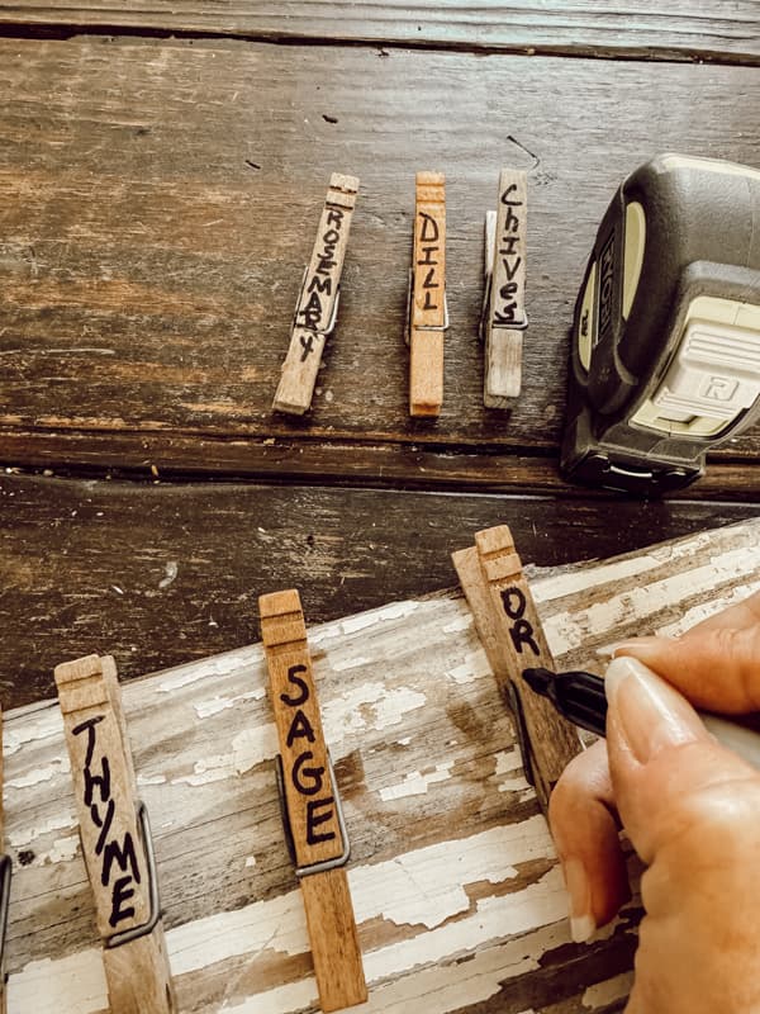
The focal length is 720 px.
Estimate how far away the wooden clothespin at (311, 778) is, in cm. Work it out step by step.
Opposite edges: (269, 592), (351, 1008)
Real size ≈ 9.4 cm
Apparent size = √((351 − 269)² + (1008 − 592)²) = 424 px
Depth = focal length × real size ÷ apparent size = 720 × 9.4 ÷ 424 = 16.0 cm
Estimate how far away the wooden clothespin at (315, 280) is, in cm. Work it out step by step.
Opposite edges: (347, 175), (292, 415)
Real size ≈ 7.5 cm
Apparent size = √((347 − 292)² + (415 − 175)²) = 246 px
Depth = focal length × real size ÷ apparent size = 720 × 7.5 ÷ 246 = 22.0 cm
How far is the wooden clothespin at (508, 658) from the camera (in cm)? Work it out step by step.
Opposite edges: (477, 533), (560, 776)
Real size ≈ 6.5 cm
Apparent size = √((560 − 477)² + (776 − 533)²) = 257 px
Depth = focal length × real size ÷ apparent size = 720 × 6.5 ÷ 257 = 18.2 cm
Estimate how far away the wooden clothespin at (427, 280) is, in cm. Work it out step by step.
Opposite edges: (433, 172), (423, 418)
Real size ≈ 7.4 cm
Apparent size = √((433 − 423)² + (418 − 172)²) = 246 px
Depth = focal length × real size ÷ apparent size = 720 × 7.4 ÷ 246 = 21.7 cm
